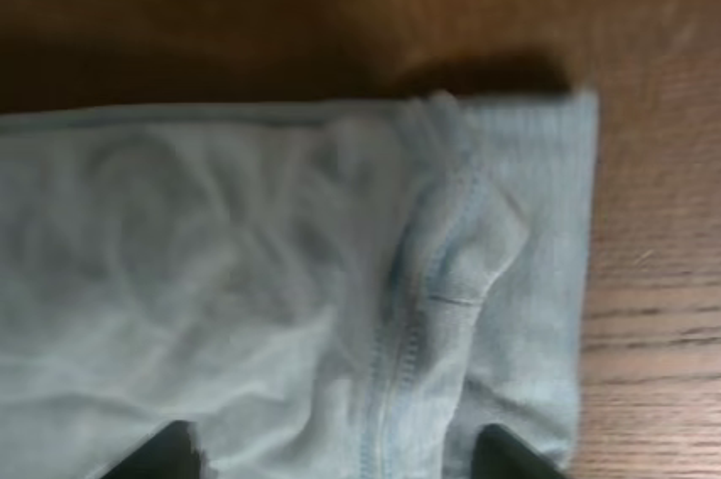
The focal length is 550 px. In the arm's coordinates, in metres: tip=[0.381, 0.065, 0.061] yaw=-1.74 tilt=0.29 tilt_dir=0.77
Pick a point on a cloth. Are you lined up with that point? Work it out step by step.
Cloth: pixel (282, 275)
Spot straight below the gripper: (371, 353)
Gap right in the image ≈ -0.022 m
Gap up in the image ≈ 0.018 m
Image right, in the arm's axes = (cos(yaw), sin(yaw)) = (cos(-1.74), sin(-1.74)) = (-0.168, -0.986)
Image up, in the arm's axes = (-sin(yaw), cos(yaw)) = (0.986, -0.168)
Move = gap right × image right + gap up × image up = -0.022 × (-0.168, -0.986) + 0.018 × (0.986, -0.168) = (0.021, 0.019) m
New position = tip + move = (0.381, 0.065) + (0.021, 0.019) = (0.402, 0.084) m
Length of the move = √(0.021² + 0.019²) = 0.028 m
Lined up (within 0.02 m)? 0.028 ≥ 0.02, so no
